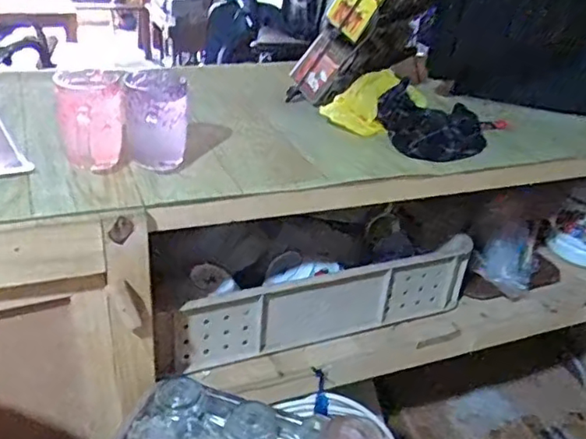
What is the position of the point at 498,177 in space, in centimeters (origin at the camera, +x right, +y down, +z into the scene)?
(31.8, -6.6, 92.4)

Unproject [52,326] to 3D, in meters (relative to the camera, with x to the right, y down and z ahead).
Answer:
(-0.309, 0.138, 0.767)

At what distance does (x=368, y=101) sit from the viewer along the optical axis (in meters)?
0.97

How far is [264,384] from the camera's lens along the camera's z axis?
926 mm

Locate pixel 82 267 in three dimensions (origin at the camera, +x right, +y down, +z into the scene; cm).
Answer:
(-24.8, 5.7, 70.4)

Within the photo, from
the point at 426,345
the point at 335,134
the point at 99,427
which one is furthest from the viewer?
the point at 426,345

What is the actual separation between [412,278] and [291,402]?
29.5cm

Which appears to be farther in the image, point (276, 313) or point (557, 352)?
point (557, 352)

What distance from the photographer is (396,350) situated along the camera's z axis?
102.8 cm

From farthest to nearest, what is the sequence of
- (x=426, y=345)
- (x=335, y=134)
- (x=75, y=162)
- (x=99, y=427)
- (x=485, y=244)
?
(x=485, y=244)
(x=426, y=345)
(x=335, y=134)
(x=99, y=427)
(x=75, y=162)

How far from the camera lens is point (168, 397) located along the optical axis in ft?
2.40

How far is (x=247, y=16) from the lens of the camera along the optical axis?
280.8 centimetres

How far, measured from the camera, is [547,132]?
1016mm

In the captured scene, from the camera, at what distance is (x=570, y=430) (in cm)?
148.6

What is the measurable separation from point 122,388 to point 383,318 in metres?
0.45

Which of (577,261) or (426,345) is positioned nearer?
(426,345)

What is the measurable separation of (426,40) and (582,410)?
39.75 inches

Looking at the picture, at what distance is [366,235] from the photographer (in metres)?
1.20

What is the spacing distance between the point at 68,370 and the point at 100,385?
0.157 ft

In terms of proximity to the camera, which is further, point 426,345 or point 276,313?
point 426,345

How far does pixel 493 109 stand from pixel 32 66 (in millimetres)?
882

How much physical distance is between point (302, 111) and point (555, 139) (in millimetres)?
426

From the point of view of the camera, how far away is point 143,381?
2.683 feet
